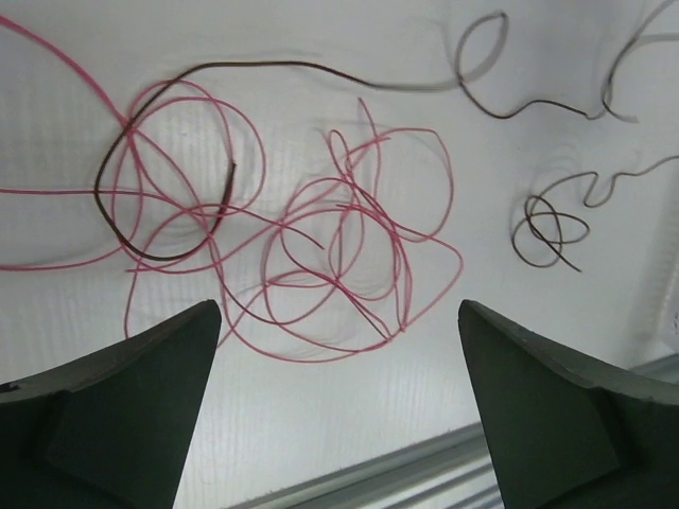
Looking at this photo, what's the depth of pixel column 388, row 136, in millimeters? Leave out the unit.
235

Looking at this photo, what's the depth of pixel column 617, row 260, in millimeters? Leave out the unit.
395

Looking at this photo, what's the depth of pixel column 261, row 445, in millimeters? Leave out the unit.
249

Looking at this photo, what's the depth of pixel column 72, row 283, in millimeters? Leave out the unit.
180

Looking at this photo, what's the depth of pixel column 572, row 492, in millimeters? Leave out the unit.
74

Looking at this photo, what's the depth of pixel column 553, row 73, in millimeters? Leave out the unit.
286

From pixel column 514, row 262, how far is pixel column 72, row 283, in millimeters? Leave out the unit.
289

